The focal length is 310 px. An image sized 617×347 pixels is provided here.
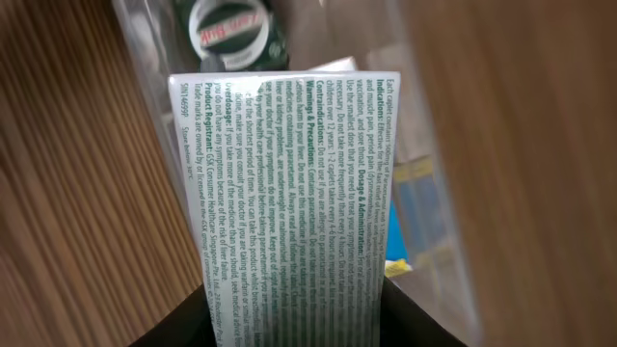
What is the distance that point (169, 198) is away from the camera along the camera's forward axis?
0.827 ft

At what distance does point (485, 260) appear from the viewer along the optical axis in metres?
0.277

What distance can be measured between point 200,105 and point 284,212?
0.029m

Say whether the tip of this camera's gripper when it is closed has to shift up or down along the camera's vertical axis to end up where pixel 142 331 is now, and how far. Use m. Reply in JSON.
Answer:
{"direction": "down", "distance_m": 0.097}

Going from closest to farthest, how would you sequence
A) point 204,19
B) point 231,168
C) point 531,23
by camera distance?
1. point 231,168
2. point 204,19
3. point 531,23

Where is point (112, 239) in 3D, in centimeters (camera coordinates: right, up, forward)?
(-15.6, -5.4, 25.1)

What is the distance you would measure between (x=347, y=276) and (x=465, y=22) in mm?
271

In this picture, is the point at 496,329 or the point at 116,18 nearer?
the point at 116,18

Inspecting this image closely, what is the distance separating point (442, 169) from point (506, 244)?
91 mm

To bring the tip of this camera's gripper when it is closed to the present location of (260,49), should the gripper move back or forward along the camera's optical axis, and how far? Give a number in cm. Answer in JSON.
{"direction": "forward", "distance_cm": 12.5}

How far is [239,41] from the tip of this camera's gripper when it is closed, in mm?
183

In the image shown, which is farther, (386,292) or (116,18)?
(116,18)

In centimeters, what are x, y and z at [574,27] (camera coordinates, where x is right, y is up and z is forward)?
(23.3, 12.6, 26.9)

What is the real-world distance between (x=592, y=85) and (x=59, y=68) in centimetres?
44.5

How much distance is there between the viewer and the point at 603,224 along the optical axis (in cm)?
28.3

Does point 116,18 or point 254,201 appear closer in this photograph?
point 254,201

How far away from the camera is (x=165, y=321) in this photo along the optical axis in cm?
6.2

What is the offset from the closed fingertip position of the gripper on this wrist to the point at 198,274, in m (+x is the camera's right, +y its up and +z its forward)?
(-0.089, -0.050, 0.164)

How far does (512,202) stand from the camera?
275 millimetres

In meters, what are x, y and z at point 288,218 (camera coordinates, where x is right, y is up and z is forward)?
(-0.004, -0.010, 0.071)

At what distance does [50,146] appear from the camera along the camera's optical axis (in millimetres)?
243

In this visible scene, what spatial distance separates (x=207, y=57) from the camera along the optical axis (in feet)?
0.717

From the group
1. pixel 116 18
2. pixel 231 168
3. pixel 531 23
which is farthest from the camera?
pixel 531 23

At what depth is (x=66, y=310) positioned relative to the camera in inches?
9.93

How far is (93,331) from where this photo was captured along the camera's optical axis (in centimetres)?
25.5

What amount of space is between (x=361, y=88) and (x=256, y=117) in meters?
0.023

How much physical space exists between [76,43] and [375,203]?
277 mm
